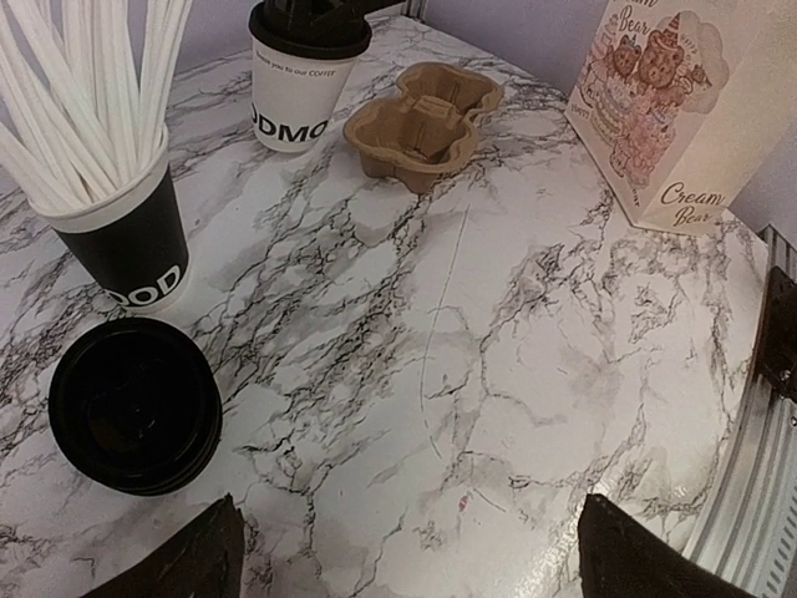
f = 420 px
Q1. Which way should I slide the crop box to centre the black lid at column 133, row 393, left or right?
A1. left

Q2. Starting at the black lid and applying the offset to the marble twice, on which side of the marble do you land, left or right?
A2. right

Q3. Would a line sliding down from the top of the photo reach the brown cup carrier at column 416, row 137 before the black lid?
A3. yes

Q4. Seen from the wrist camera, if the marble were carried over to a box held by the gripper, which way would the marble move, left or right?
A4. left

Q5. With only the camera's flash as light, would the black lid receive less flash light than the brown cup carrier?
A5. no

